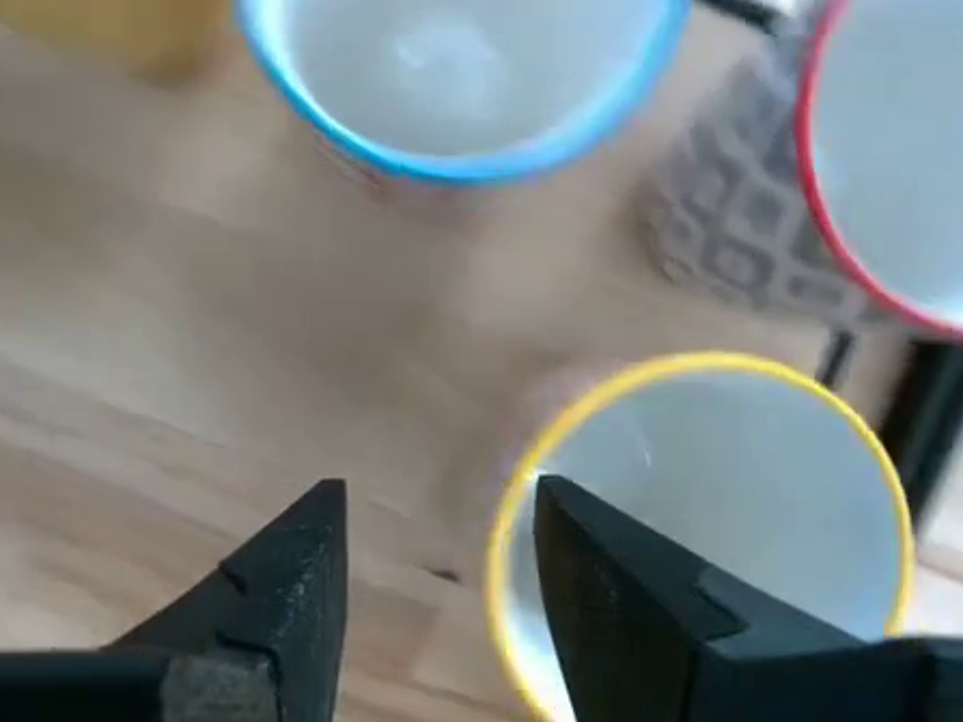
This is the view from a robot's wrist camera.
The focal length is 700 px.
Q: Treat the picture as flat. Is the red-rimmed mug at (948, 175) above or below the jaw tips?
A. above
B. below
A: A
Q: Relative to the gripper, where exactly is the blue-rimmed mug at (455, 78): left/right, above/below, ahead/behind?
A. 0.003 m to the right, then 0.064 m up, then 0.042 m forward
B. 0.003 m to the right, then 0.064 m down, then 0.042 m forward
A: A
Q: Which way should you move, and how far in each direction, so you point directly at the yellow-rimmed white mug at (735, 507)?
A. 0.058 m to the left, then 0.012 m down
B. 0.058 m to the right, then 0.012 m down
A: B
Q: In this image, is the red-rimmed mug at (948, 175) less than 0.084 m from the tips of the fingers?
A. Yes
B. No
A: B
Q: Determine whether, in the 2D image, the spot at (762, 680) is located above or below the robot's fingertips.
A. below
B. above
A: A
